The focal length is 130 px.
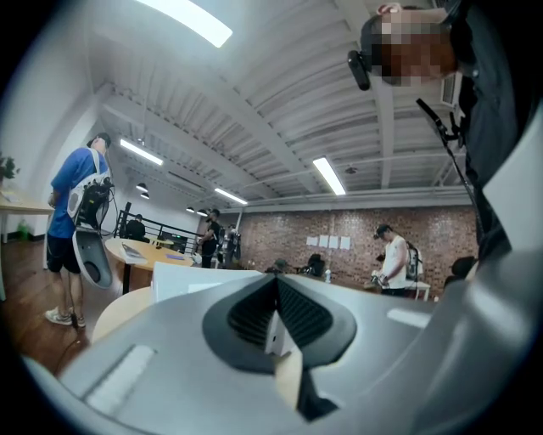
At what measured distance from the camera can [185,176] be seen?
3711mm

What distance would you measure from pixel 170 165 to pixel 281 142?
3.643m

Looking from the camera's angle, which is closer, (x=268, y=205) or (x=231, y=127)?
(x=231, y=127)

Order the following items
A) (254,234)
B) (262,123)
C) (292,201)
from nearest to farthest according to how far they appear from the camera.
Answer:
1. (262,123)
2. (292,201)
3. (254,234)

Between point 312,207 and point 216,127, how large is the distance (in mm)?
3042

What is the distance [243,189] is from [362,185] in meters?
3.685

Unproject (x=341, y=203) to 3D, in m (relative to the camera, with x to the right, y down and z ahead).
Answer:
(1.822, -0.223, 3.068)

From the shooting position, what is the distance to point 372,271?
2.148m

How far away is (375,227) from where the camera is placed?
238.7 cm

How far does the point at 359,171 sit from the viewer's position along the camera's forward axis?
7.750 feet

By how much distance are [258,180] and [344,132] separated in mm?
2542

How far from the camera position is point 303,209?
3726 millimetres

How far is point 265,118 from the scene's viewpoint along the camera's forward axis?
1706 millimetres

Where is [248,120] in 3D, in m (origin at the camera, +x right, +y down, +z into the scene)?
(-0.310, -1.245, 1.505)

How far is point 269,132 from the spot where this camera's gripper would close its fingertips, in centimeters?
215.2

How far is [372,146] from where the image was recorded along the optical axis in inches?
66.33

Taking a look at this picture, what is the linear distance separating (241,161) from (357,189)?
3100 millimetres

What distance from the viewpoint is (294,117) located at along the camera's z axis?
161.2 cm

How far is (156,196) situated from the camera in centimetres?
391.6

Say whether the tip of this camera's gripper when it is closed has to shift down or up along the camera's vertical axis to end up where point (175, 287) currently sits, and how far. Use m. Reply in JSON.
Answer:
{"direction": "down", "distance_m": 0.117}

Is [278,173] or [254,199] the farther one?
[254,199]

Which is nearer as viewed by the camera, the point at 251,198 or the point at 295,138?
the point at 295,138

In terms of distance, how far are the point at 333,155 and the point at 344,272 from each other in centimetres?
249.3

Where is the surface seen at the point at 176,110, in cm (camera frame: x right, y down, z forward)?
(-165.3, -179.4, 157.7)

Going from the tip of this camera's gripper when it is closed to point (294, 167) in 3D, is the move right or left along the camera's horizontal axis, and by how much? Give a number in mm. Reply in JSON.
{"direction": "right", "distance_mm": 455}

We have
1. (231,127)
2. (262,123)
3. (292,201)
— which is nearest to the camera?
(262,123)

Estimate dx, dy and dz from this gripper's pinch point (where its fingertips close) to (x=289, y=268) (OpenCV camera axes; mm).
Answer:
(505, 1491, 3228)
